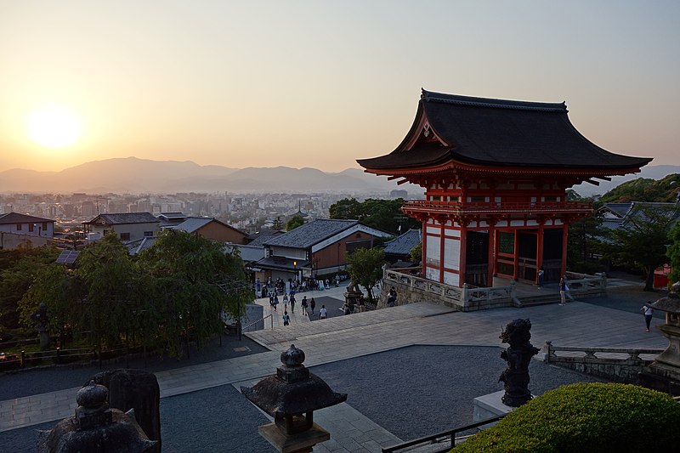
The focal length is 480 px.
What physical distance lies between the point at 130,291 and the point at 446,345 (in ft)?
34.6

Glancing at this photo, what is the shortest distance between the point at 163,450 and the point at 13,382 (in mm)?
7188

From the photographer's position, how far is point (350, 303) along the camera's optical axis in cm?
3017

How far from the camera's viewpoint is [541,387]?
1273cm

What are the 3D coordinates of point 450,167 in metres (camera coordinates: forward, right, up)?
(21.17, 4.83, 2.61)

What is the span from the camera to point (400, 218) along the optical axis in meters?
61.8

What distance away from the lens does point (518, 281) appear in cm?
2622

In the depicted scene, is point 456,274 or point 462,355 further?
point 456,274

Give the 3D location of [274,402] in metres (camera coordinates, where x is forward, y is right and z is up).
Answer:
(6.88, -0.94, -2.51)

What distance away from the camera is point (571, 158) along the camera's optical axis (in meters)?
24.1

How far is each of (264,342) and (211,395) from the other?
457 cm

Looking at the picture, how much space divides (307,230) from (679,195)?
1307 inches

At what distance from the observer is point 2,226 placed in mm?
58219

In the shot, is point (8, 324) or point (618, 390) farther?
point (8, 324)

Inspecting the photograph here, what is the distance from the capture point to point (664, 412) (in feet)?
22.3

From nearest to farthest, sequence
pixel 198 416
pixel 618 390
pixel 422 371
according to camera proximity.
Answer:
pixel 618 390 → pixel 198 416 → pixel 422 371

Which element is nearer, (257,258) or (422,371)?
(422,371)

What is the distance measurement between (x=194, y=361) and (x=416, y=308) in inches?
420

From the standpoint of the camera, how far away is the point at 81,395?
14.5ft

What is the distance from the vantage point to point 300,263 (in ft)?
151

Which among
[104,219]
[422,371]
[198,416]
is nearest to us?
[198,416]

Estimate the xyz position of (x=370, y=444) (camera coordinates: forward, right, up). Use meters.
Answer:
(10.03, 0.63, -4.55)

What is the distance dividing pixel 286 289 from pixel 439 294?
19.5m
